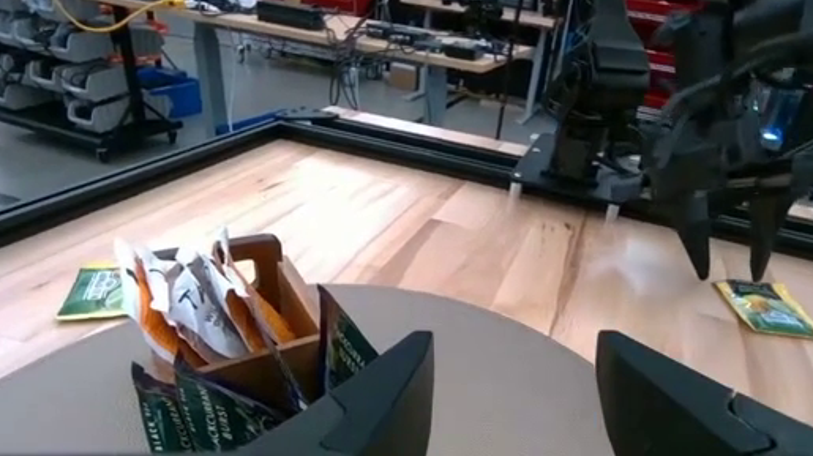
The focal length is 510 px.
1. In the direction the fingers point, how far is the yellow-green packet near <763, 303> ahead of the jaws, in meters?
0.290 meters
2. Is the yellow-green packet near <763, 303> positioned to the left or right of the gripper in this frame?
Right
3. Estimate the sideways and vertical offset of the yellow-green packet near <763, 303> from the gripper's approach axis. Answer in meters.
Right by 0.231 meters / down by 0.116 meters
